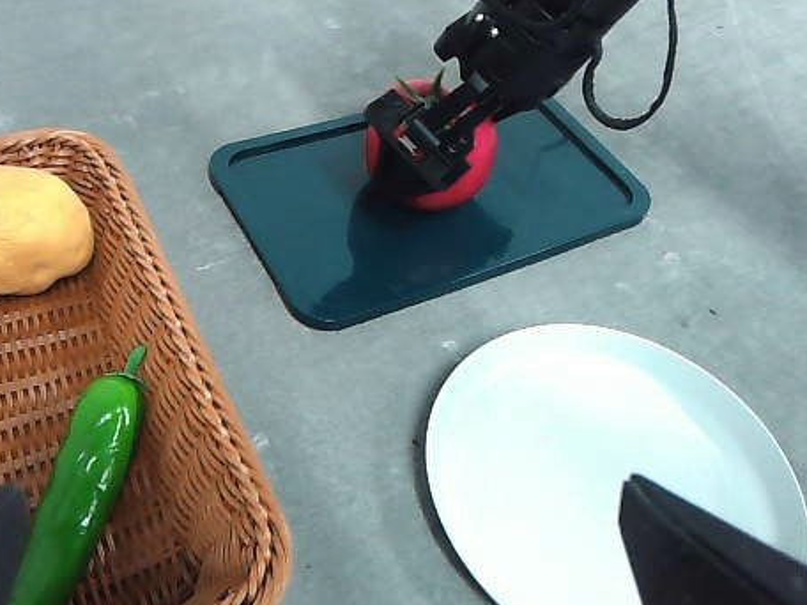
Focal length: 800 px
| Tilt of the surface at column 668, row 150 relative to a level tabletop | 0 degrees |
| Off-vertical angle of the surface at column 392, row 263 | 89 degrees |
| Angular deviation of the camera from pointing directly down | 42 degrees |
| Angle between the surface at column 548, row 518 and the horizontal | 0 degrees |
